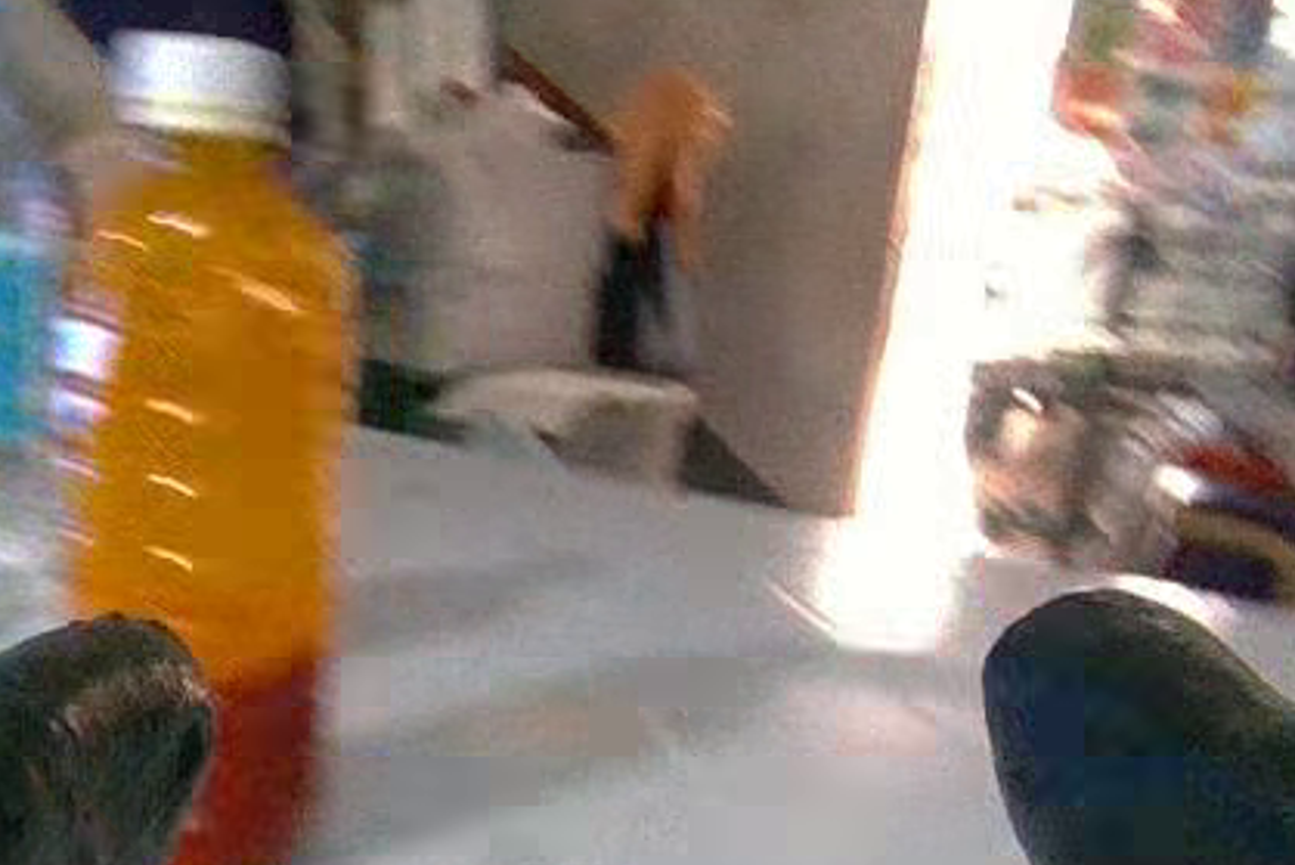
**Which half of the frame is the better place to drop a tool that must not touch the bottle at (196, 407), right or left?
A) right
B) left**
A

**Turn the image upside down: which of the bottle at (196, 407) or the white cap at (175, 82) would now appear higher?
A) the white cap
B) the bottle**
B

